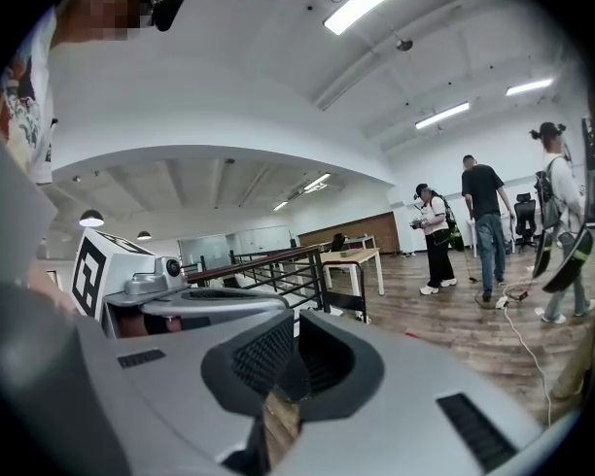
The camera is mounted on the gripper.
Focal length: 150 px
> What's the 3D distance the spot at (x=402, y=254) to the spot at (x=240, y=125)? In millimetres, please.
They're about 5077 mm apart.
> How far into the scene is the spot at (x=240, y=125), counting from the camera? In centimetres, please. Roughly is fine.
It's 128 cm away.
